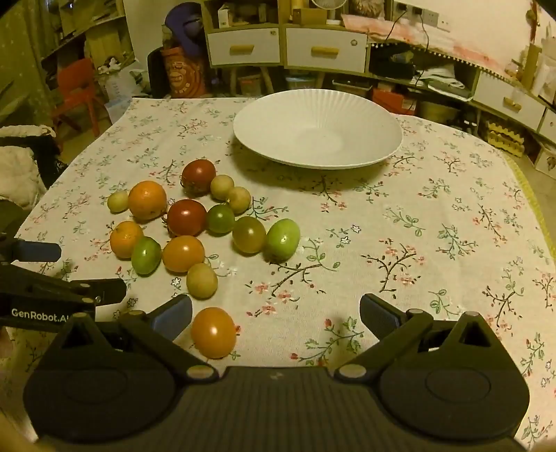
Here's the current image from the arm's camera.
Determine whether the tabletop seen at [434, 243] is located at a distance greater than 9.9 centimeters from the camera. yes
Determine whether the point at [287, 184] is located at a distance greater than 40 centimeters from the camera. no
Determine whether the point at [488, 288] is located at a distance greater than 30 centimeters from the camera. no
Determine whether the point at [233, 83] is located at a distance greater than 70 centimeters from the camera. yes
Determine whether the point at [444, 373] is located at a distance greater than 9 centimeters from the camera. no
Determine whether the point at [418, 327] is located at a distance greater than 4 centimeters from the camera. yes
